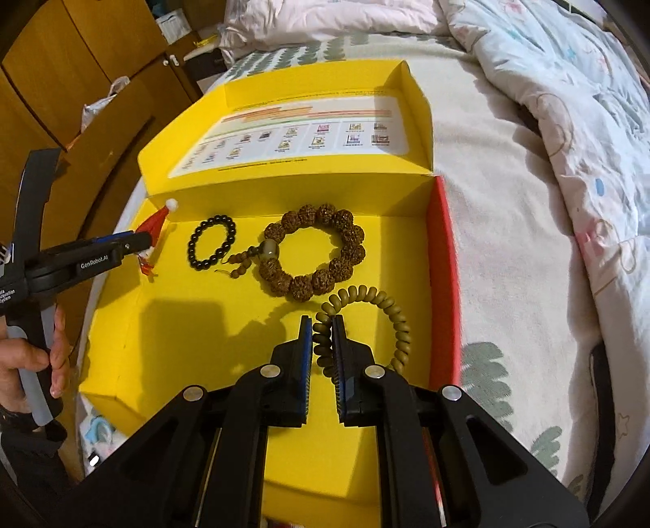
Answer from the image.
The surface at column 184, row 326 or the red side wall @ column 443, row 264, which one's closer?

Between the red side wall @ column 443, row 264 and the surface at column 184, row 326, the one more in the foreground is the red side wall @ column 443, row 264.

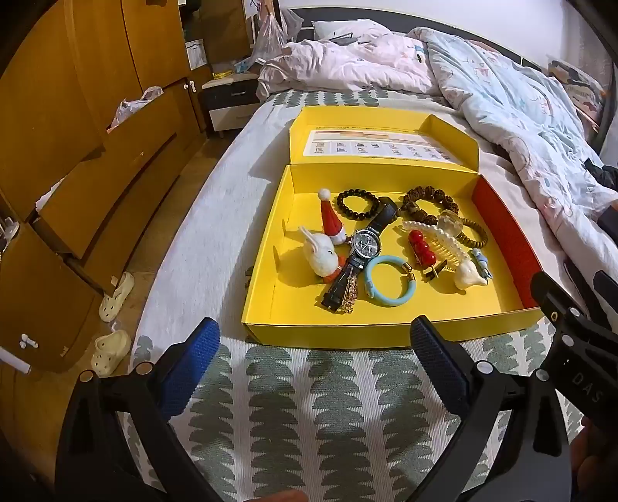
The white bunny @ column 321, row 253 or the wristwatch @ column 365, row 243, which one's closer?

Between the wristwatch @ column 365, row 243 and the white bunny @ column 321, row 253, the one more in the foreground is the white bunny.

